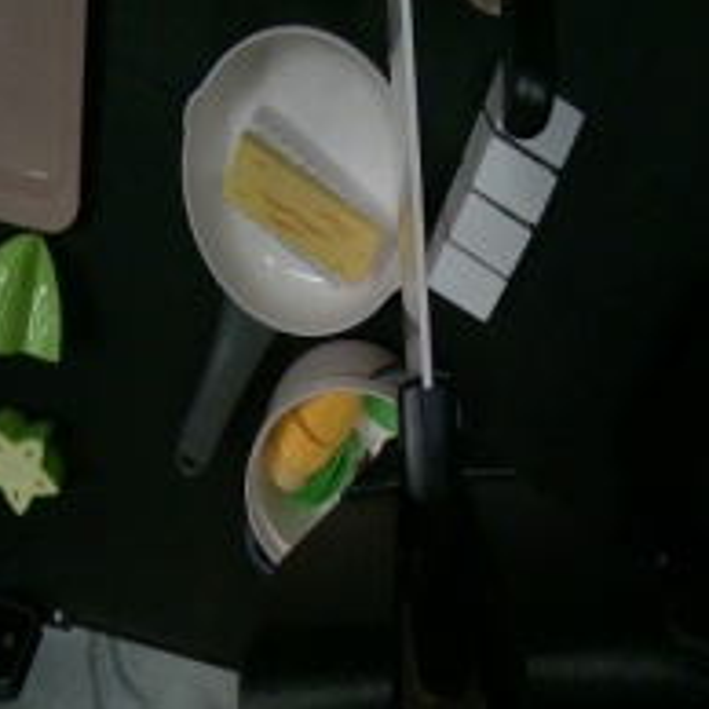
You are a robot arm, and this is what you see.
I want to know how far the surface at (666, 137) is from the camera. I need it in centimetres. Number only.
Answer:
28.9
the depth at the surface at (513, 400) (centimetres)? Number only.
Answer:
35.3
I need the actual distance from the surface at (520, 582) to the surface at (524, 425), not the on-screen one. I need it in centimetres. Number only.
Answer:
29.5
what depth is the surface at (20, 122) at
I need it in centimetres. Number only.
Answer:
30.2
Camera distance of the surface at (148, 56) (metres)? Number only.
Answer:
0.292
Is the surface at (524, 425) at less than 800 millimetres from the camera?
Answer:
yes
